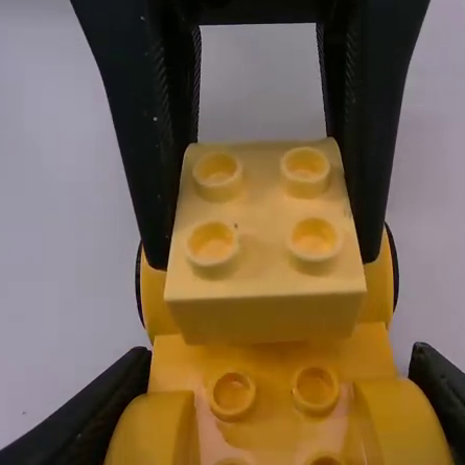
### Looking at the picture, what's the actual width of the yellow block seen at [265, 260]? I need it in mm. Tell me briefly.
The real-world width of the yellow block seen at [265, 260] is close to 32 mm.

### Camera distance of the yellow block seen at [265, 260]? I need it in mm. Tell me briefly.
The distance from the camera to the yellow block seen at [265, 260] is 70 mm.

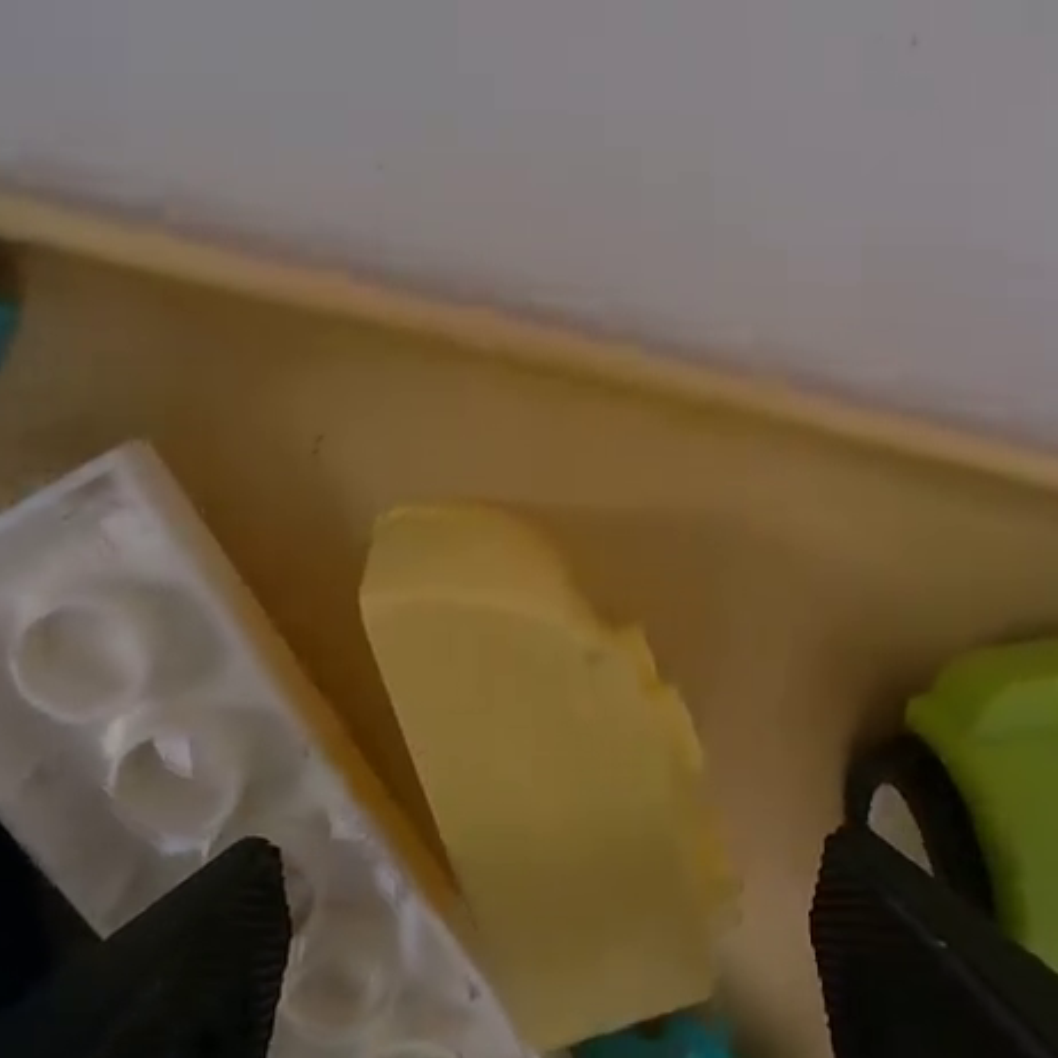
### Looking at the picture, what's the actual width of the light yellow block? I need it in mm. Tell me briefly.
The real-world width of the light yellow block is close to 27 mm.

### Camera distance of the light yellow block? I need it in mm. Tell me briefly.
The distance from the camera to the light yellow block is 86 mm.

